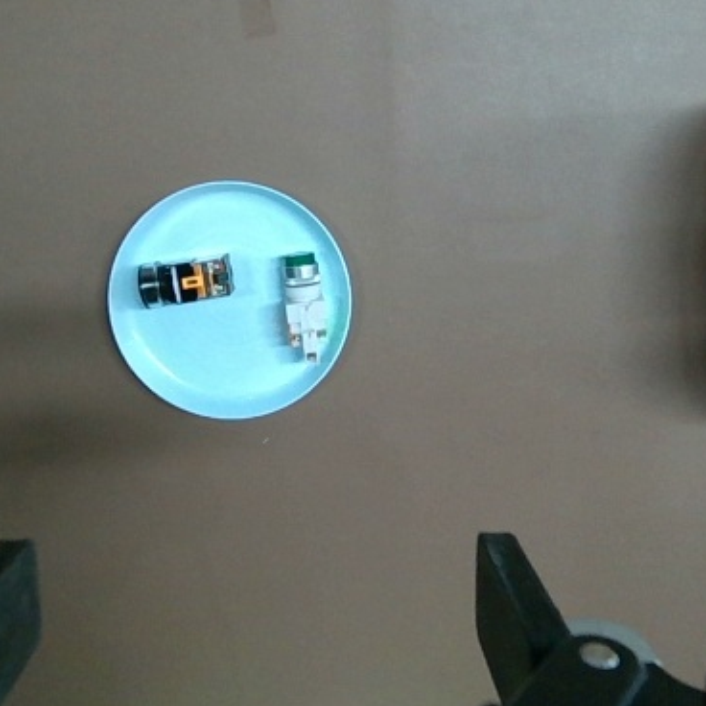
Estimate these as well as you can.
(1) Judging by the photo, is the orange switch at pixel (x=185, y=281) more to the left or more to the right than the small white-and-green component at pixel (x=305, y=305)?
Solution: Left
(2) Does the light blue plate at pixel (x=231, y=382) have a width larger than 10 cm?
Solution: Yes
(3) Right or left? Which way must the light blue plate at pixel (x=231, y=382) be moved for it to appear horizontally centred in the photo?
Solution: Right
